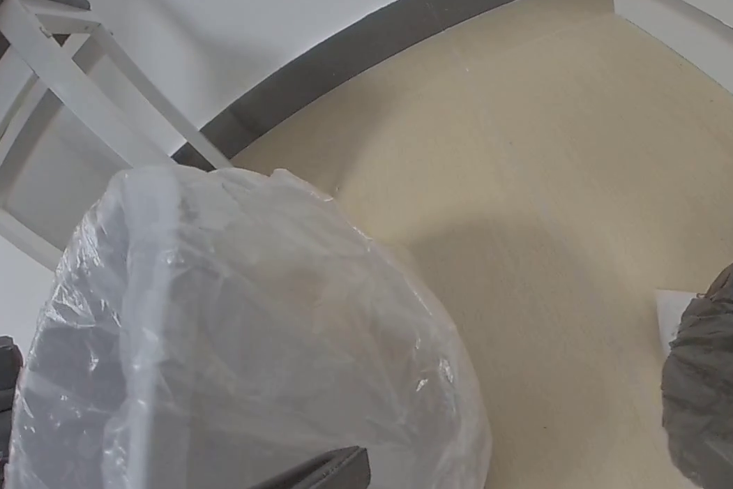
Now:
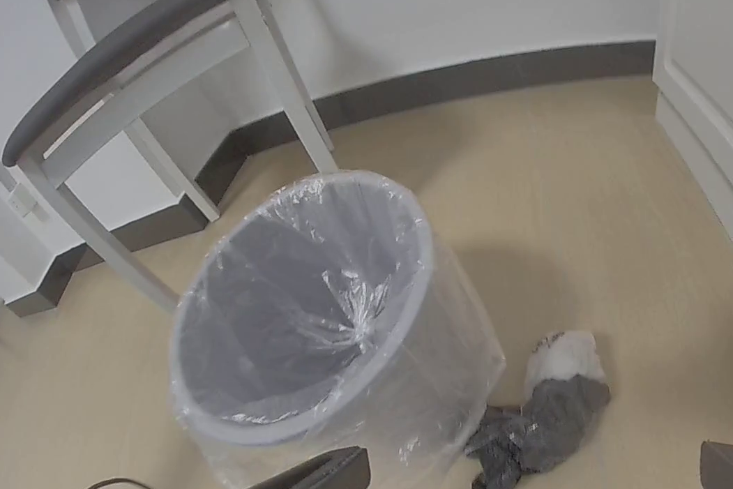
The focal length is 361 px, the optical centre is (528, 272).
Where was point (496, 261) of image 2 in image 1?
[460, 252]
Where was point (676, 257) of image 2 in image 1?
[715, 171]
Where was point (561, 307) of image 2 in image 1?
[576, 292]
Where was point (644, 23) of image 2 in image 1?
out of view
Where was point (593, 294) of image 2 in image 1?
[618, 259]
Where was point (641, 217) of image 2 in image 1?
[646, 131]
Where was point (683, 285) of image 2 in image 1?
out of view
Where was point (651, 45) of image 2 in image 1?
out of view
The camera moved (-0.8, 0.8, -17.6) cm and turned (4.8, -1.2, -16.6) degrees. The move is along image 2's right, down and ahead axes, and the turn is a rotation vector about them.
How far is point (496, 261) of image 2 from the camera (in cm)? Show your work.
Same point in image 1: (460, 252)
Lens distortion: small
Without the rotation = (460, 252) rotated by (-4.8, 1.2, 16.6) degrees = (472, 264)
Disparity in x = 472 − 496 = -24 px
Pixels from centre = 472 − 528 = -56 px
Depth = (focal length × move right − pixels from centre × move ahead) ÷ disparity = (361 × (-0.8) − (-56) × (-17.6)) ÷ (-24) = (-288.8 − 985.6) ÷ (-24) = -1274.4 ÷ (-24) = 53.1 cm
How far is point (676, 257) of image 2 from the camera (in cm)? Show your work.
Same point in image 1: (715, 171)
Lens distortion: too large to triangulate
Depth ≈ 50.4 cm
